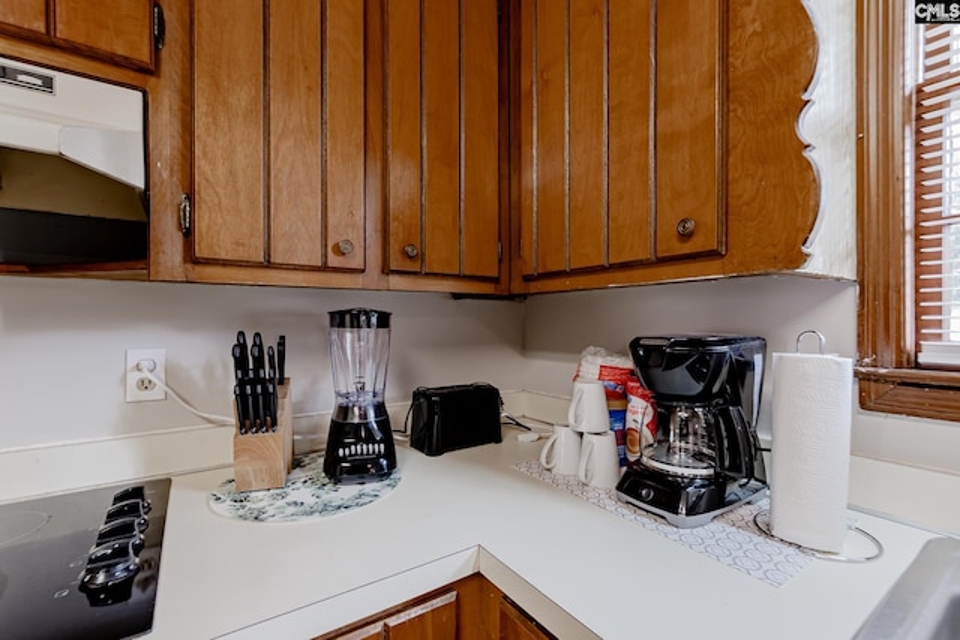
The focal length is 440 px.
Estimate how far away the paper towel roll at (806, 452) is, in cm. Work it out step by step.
Endpoints: (816, 354), (809, 549)
Physical size ≈ 30.6 cm
Apparent size = sqrt((816 - 809)^2 + (549 - 354)^2) = 195 px
Depth = focal length * physical size / apparent size = 440 * 30.6 / 195 = 69.0 cm
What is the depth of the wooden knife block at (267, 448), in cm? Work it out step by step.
Endpoints: (277, 385), (277, 488)
Physical size ≈ 22.0 cm
Apparent size = 488 - 385 = 103 px
Depth = focal length * physical size / apparent size = 440 * 22.0 / 103 = 94.0 cm
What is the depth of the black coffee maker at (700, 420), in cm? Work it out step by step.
Endpoints: (688, 335), (688, 528)
Physical size ≈ 37.3 cm
Apparent size = 528 - 335 = 193 px
Depth = focal length * physical size / apparent size = 440 * 37.3 / 193 = 85.0 cm
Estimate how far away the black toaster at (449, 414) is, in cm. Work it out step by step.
Endpoints: (408, 418), (501, 418)
Physical size ≈ 26.7 cm
Apparent size = 501 - 408 = 93 px
Depth = focal length * physical size / apparent size = 440 * 26.7 / 93 = 126.3 cm
